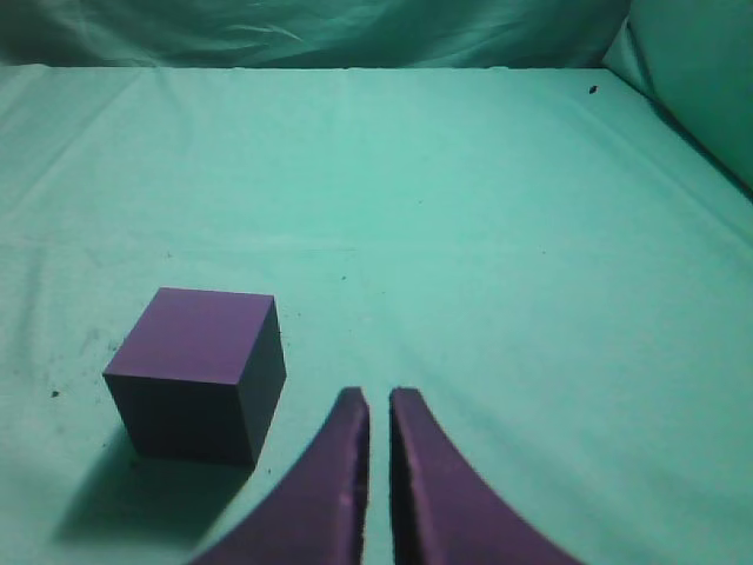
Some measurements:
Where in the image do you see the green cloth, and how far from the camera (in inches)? (494, 236), 15.3 inches
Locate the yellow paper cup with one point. not in view
